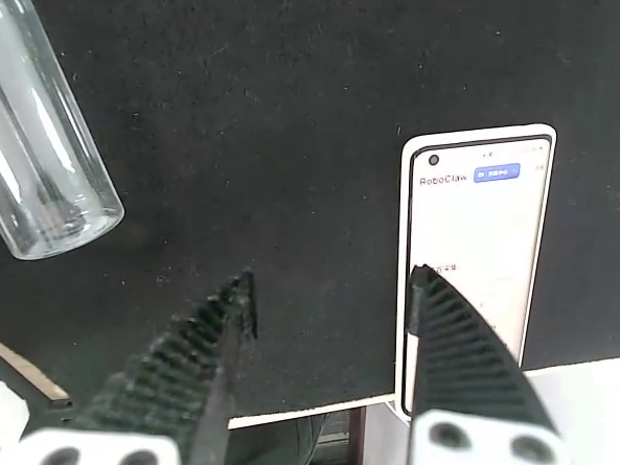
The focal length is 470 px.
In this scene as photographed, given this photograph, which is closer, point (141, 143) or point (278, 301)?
point (141, 143)

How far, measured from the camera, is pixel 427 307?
0.116 metres

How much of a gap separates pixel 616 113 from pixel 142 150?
8.40 inches

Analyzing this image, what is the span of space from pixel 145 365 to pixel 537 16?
202mm

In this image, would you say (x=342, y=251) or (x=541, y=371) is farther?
(x=541, y=371)

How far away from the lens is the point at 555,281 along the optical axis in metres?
0.255

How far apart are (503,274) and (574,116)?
0.082m

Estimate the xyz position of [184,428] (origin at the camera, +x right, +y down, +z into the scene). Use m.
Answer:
(-0.022, 0.035, 0.084)

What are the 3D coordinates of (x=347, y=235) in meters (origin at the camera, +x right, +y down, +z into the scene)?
(0.018, 0.001, 0.225)

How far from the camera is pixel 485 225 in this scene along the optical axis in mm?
232

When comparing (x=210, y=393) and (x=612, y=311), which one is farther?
(x=612, y=311)

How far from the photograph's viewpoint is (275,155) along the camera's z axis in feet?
0.666

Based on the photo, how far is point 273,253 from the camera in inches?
8.73

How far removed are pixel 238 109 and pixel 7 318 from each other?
13.8 cm

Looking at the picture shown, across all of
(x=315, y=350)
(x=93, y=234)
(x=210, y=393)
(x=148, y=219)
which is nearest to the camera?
(x=210, y=393)

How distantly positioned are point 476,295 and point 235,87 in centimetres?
16.0

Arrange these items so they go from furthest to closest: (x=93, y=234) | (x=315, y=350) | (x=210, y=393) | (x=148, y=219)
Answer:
(x=315, y=350), (x=148, y=219), (x=93, y=234), (x=210, y=393)

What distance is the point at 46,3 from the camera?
0.167m

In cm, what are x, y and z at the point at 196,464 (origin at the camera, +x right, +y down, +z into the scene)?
(-1.9, 4.0, 8.2)

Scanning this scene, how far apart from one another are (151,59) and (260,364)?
0.155 m

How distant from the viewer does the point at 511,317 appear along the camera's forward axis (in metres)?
0.259

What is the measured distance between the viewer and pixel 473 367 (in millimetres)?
96

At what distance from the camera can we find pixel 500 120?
0.214m
